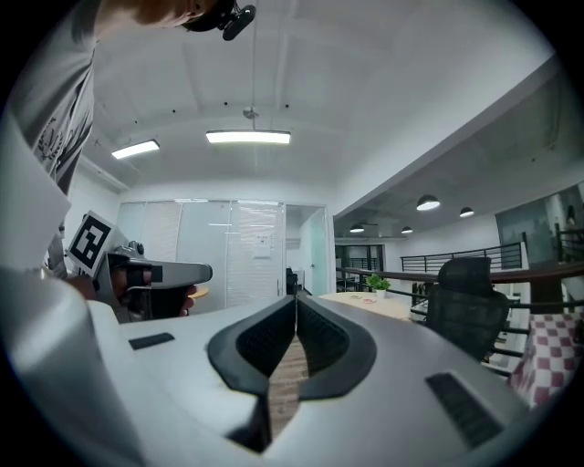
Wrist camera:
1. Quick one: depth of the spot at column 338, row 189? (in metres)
Close to 2.870 m.
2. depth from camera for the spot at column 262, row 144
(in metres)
Approximately 2.904 m.
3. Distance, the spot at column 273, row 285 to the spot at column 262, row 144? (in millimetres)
Straight line: 3133 mm.
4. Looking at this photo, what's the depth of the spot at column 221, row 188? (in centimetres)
About 269.6 cm from the camera.
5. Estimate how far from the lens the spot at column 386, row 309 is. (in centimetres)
About 96.7 cm from the camera.
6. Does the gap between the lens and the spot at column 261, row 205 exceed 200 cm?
yes
